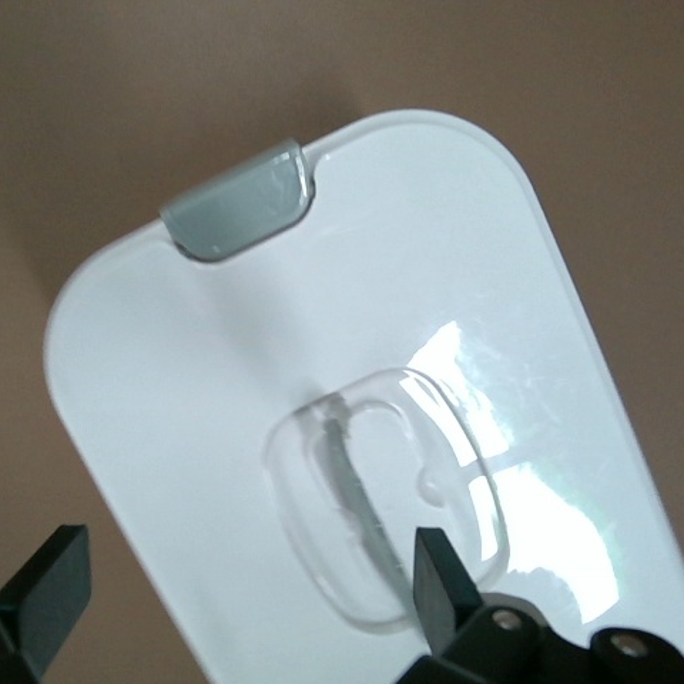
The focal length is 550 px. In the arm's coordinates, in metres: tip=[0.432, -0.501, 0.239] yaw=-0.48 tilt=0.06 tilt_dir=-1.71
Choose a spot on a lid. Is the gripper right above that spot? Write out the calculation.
Lid: at (284, 398)
Going straight down, the gripper lands at: (260, 455)
Offset right in the picture ≈ 0.011 m
Offset up in the picture ≈ 0.027 m
Picture right, in the arm's axes = (cos(yaw), sin(yaw)) = (cos(-0.48), sin(-0.48)) = (0.887, -0.462)
Picture up, in the arm's axes = (-sin(yaw), cos(yaw)) = (0.462, 0.887)
Move = offset right × picture right + offset up × picture up = 0.011 × (0.887, -0.462) + 0.027 × (0.462, 0.887) = (0.022, 0.019) m
Target = tip + move = (0.432, -0.501) + (0.022, 0.019) = (0.454, -0.482) m
Distance to move = √(0.022² + 0.019²) = 0.029 m
Lined up (within 0.02 m)? 0.029 ≥ 0.02, so no
